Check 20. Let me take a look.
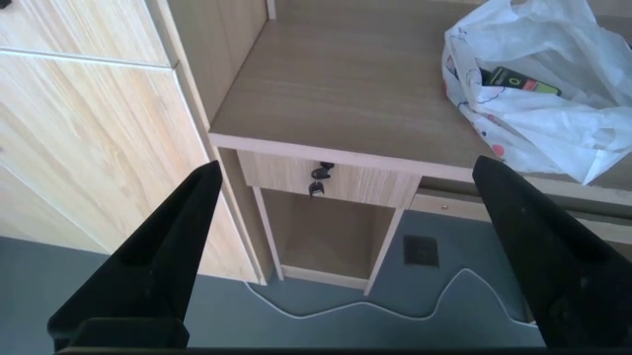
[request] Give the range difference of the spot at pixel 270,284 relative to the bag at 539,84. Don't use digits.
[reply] Fifty-four centimetres.
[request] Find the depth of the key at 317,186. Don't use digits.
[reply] Fifty-two centimetres.
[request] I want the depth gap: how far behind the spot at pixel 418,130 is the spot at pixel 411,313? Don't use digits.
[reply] Fifty-one centimetres.
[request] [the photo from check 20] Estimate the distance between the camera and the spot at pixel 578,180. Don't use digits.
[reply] Forty centimetres.
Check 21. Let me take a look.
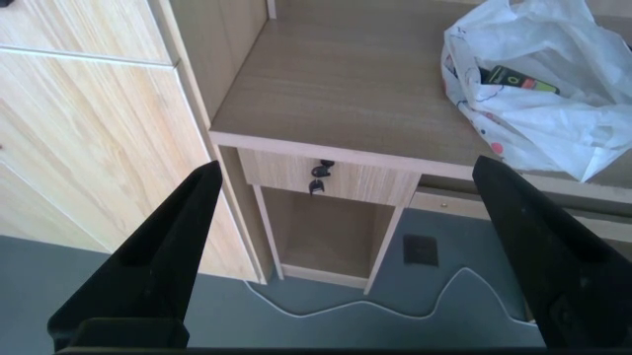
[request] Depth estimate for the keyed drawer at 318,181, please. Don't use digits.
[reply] Fifty-one centimetres.
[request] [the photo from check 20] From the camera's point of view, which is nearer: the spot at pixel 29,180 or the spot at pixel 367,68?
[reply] The spot at pixel 367,68.
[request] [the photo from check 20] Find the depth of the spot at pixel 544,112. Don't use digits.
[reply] Thirty-nine centimetres.
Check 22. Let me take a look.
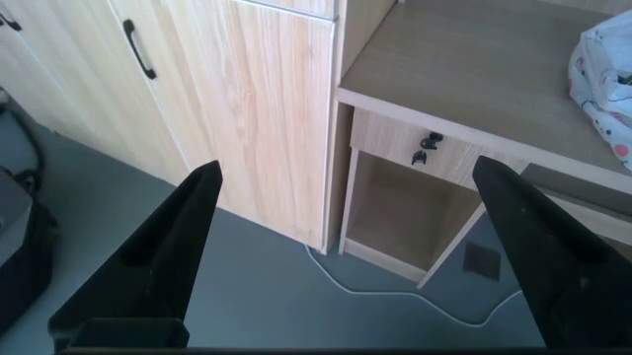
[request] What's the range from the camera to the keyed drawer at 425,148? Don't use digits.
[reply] Fifty-four centimetres.
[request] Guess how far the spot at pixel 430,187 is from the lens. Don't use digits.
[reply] One hundred nine centimetres.
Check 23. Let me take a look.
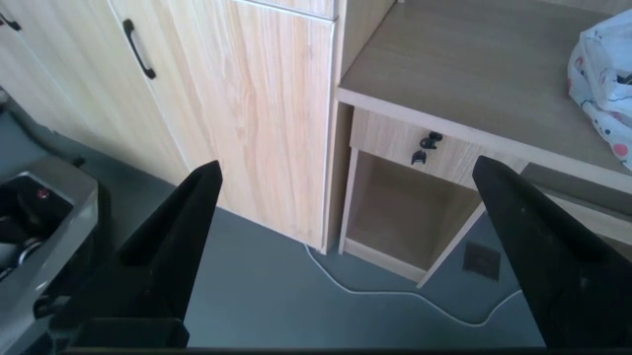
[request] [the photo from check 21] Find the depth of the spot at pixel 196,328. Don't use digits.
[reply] Ninety-six centimetres.
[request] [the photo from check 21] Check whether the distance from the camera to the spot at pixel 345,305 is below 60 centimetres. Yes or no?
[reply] No.
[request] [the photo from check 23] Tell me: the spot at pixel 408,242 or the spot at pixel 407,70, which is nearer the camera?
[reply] The spot at pixel 407,70.
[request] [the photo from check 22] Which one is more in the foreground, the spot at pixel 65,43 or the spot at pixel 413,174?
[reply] The spot at pixel 65,43.
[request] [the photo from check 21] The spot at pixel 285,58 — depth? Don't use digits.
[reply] Fifty-eight centimetres.
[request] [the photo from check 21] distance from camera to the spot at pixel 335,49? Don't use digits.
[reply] Fifty-nine centimetres.
